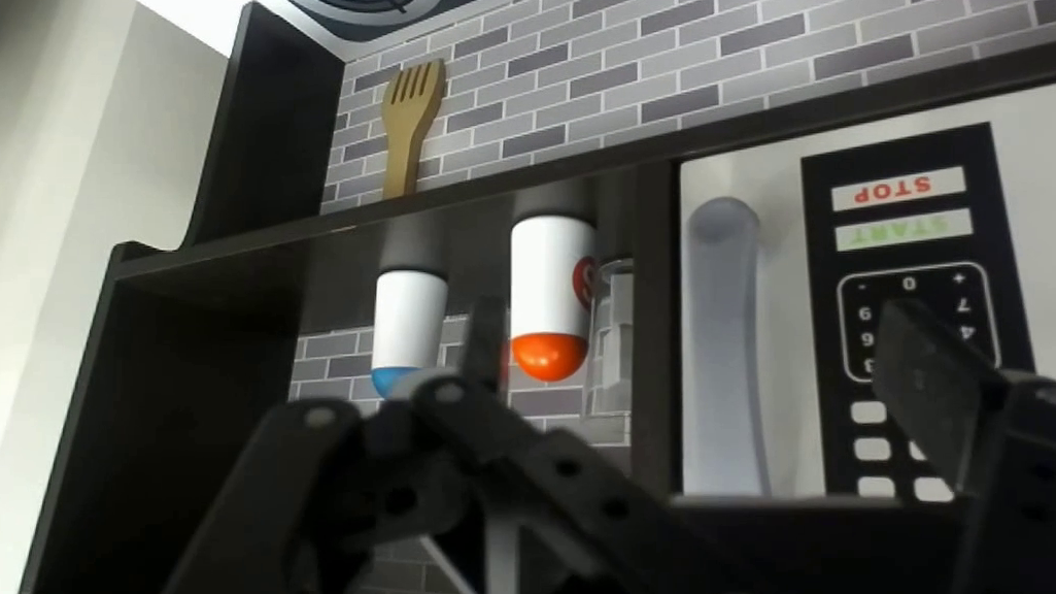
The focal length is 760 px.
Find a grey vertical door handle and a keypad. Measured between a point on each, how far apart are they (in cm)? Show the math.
Grey vertical door handle: pixel (725, 328), depth ≈ 19.2 cm
Keypad: pixel (914, 226), depth ≈ 19.7 cm
Offset in the image plane ≈ 5.7 cm
Depth offset = 19.7 - 19.2 = 0.5 cm
Total distance = sqrt(offset in the image plane^2 + depth offset^2) = sqrt(5.7^2 + 0.5^2) = 5.7 cm
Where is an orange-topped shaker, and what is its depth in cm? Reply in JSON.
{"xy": [551, 278], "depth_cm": 28.2}
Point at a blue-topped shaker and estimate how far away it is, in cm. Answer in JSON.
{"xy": [410, 314], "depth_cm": 35.0}
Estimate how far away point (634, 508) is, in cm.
8.6
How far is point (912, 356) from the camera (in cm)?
14.7
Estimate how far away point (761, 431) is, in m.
0.18
